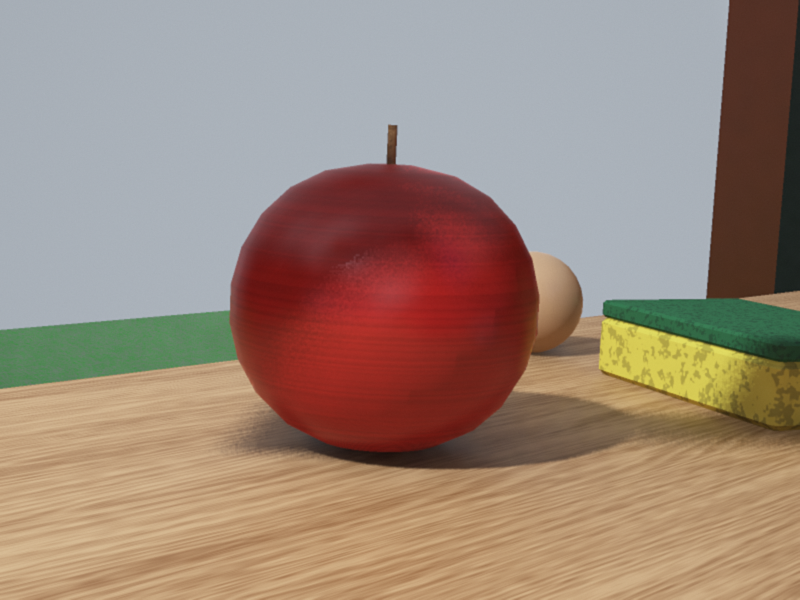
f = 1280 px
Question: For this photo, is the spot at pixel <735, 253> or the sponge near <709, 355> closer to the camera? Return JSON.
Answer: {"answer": "sponge near <709, 355>"}

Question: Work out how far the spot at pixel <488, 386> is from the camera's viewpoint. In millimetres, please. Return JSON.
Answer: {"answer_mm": 314}

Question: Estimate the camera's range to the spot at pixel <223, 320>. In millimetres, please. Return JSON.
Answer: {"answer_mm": 5643}

